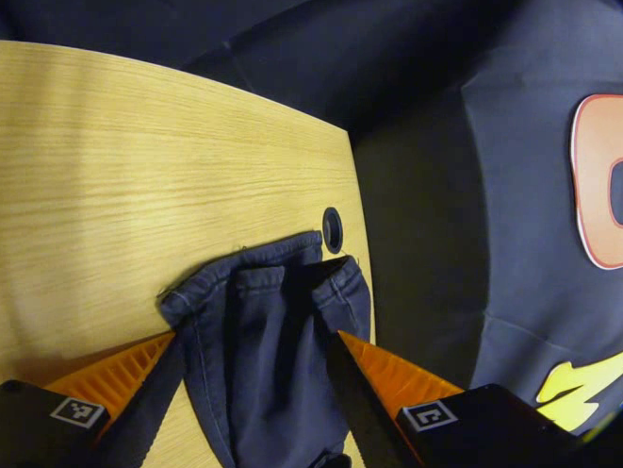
Input: Estimate depth: pixel (265, 230).
Output: Somewhere near 22.8 cm.
Input: For this image, determine the depth of pixel (414, 316).
Output: The depth is 42.9 cm.
Input: Depth to pixel (35, 289), please.
Output: Maybe 8.1 cm.
Input: How far off is pixel (331, 144) from whoever took this picture?
Output: The depth is 38.2 cm.
Input: Distance, pixel (72, 62) to pixel (89, 157)?
Output: I get 6.3 cm.
